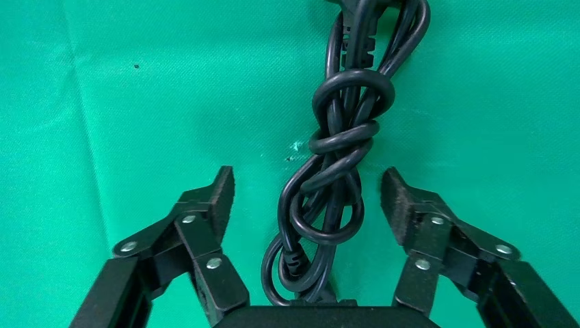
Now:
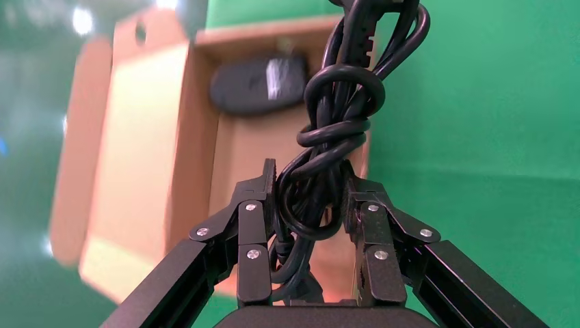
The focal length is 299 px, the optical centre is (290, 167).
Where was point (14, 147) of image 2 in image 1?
out of view
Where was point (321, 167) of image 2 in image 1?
moved
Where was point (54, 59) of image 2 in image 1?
out of view
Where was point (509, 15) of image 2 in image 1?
out of view
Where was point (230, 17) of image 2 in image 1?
out of view
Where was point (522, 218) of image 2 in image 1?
out of view
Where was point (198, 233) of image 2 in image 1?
on the gripper
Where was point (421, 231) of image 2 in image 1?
on the gripper
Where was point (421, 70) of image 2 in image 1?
out of view
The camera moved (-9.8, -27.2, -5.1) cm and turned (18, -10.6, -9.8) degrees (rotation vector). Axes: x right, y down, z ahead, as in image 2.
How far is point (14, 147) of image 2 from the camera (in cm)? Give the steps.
Match in image 1: out of view, so can't triangulate
Depth by eye ≈ 48.0 cm
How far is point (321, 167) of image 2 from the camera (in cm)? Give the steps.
Match in image 1: it moved, so can't triangulate
Depth by eye ≈ 13.9 cm
